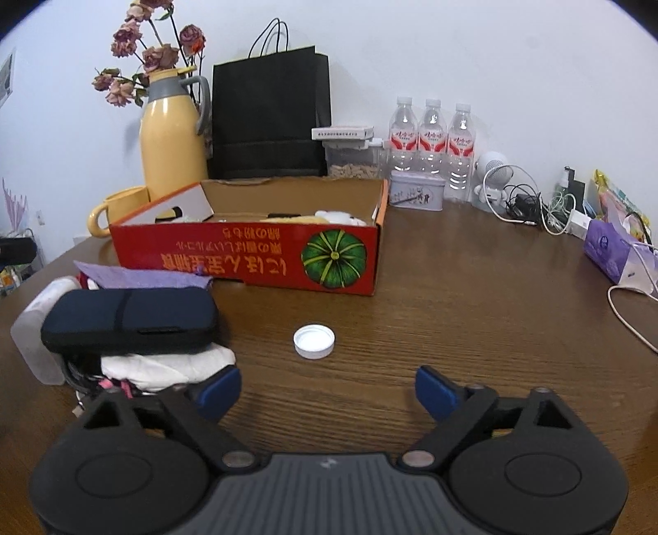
Question: The red cardboard box at (255,259): less than 50cm from camera?
Answer: yep

Question: Camera-wise, the surface at (206,93) or the white cloth at (164,368), which is closer?
Answer: white cloth at (164,368)

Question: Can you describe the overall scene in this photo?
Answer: A dark brown wooden table against a pale wall holds a mix of household items, including an open cardboard box, a yellow jug and mug, clear bottles and tangled cables. A dark case and some cloths are piled on the left, and a black gripper with blue tips reaches in from the bottom edge.

Question: Range to the wooden table at (472,312)? Use cm. No need to be exact. Leave out the unit.
Answer: 27

Question: Which one is deeper in the image, the dark zip case at (129,319) or the surface at (465,87)?
Answer: surface at (465,87)

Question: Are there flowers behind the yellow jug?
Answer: Yes, pinkish flowers can be seen there.

